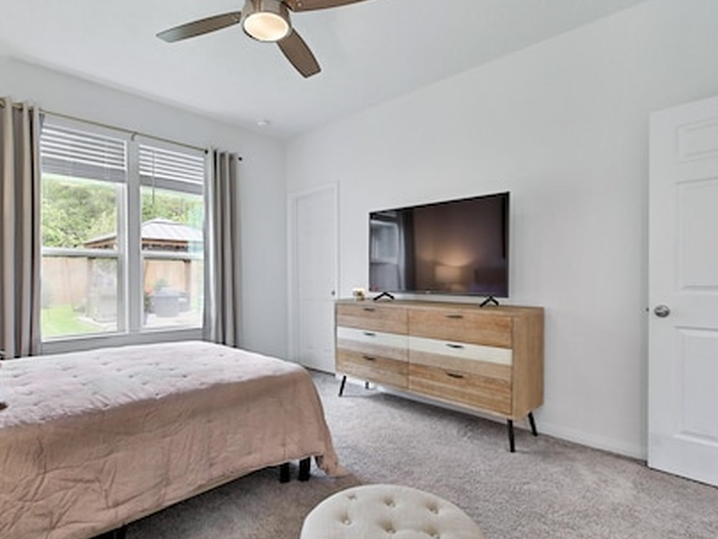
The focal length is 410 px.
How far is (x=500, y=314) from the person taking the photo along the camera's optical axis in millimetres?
2703

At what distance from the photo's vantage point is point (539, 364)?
296 cm

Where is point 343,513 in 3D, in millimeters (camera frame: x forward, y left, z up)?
(1223, 54, -741)

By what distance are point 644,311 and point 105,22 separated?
3.84m

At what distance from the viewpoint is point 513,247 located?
3193 mm

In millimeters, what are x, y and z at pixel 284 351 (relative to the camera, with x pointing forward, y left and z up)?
(4933, 929, -1014)

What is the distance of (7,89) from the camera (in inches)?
119

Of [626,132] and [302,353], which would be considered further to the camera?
[302,353]

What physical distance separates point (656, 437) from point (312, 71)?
2963mm

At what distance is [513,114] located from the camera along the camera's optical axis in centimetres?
323

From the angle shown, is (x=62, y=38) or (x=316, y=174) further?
(x=316, y=174)

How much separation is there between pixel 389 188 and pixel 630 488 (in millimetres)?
2837

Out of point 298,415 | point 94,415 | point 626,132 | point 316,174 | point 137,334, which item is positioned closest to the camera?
point 94,415

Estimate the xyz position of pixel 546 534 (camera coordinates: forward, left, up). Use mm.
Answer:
(1821, -802, -1154)

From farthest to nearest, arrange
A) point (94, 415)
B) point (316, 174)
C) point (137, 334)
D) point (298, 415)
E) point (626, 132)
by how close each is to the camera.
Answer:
point (316, 174) → point (137, 334) → point (626, 132) → point (298, 415) → point (94, 415)

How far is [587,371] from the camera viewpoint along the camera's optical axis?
2.84 m

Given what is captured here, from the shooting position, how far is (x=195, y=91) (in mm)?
3642

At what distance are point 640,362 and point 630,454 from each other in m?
0.57

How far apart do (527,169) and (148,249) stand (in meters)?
3.35

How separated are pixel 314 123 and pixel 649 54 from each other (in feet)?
9.50

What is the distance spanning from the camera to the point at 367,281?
411 cm

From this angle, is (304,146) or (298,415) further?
(304,146)

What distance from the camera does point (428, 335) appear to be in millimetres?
3086
